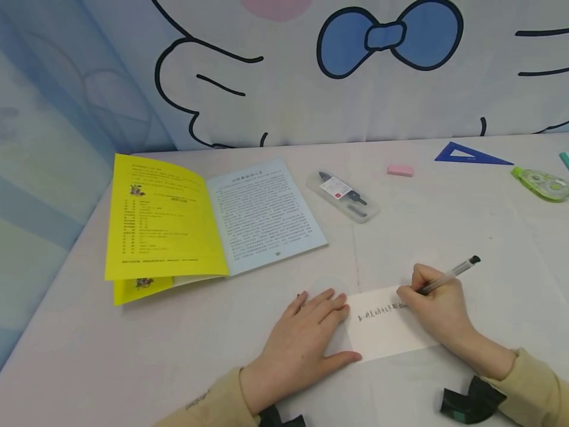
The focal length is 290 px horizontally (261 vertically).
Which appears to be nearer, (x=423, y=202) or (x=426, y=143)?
(x=423, y=202)

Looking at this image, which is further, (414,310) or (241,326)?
(241,326)

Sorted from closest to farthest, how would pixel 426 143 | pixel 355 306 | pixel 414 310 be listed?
1. pixel 414 310
2. pixel 355 306
3. pixel 426 143

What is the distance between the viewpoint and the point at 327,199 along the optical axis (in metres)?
0.501

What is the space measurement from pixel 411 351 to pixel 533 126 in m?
0.533

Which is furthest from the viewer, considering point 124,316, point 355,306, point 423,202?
point 423,202

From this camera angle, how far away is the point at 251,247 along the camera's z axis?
46.1 cm

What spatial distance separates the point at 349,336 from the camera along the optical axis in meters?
0.368

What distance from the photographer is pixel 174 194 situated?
468mm

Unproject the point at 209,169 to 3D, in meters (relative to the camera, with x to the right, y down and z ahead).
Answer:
(-0.147, -0.095, 0.576)

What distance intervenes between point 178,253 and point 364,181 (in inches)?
13.35

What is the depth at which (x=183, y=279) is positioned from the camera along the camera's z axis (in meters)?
0.410

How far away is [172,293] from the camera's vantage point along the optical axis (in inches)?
17.43

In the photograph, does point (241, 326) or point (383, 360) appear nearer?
point (383, 360)

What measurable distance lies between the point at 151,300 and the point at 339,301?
0.277m

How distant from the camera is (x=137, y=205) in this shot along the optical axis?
1.394ft

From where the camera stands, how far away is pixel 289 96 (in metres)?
0.515

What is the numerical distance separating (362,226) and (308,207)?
0.099 metres

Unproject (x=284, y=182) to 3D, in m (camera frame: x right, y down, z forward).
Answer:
(0.000, -0.063, 0.536)

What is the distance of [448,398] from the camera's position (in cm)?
29.4

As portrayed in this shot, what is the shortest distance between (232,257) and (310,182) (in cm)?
20.3

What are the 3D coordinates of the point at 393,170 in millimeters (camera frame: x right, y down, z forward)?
(202, -88, 522)

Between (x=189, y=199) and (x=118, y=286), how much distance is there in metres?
0.170
